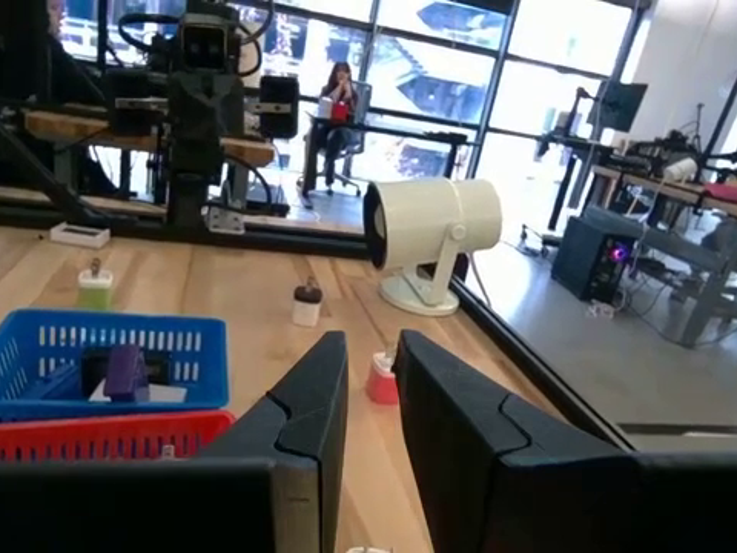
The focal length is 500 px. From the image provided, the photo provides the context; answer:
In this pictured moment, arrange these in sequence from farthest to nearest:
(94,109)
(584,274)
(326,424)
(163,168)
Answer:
1. (584,274)
2. (94,109)
3. (163,168)
4. (326,424)

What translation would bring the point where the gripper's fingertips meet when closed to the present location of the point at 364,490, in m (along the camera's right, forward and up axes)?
(-0.006, 0.229, -0.127)

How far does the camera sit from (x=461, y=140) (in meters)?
4.200

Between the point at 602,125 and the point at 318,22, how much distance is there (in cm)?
227.2

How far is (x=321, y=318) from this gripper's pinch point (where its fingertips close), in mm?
454

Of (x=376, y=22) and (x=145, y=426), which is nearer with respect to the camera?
(x=145, y=426)

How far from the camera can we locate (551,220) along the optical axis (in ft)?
12.974

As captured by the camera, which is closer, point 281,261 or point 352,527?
point 352,527

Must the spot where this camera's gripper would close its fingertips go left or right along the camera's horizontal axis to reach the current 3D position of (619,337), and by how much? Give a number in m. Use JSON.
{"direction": "right", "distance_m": 1.442}

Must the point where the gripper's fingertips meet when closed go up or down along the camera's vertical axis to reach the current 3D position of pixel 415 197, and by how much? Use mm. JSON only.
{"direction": "up", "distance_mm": 110}

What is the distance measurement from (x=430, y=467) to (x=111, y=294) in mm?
517

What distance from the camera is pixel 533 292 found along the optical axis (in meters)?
3.396

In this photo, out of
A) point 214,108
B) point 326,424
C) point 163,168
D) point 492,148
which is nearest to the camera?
point 326,424

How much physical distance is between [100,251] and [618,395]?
2350 millimetres

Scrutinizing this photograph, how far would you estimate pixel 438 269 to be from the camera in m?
0.614

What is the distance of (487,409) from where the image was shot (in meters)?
0.071

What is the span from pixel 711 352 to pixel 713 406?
724 mm

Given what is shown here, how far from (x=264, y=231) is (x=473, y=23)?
4011 mm

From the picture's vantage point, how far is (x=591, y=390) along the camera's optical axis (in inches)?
92.34

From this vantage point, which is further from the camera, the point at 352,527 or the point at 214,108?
the point at 214,108

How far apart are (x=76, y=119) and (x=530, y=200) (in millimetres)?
3631

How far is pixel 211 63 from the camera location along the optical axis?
0.489 metres

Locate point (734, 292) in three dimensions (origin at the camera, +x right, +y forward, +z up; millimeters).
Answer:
(2220, 3174, -98)

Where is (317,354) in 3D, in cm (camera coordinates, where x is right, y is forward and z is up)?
(-1.0, 9.2, -1.4)

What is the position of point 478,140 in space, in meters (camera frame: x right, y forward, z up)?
(0.940, 4.374, 1.173)

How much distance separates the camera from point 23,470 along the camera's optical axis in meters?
0.033

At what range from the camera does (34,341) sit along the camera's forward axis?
0.350 meters
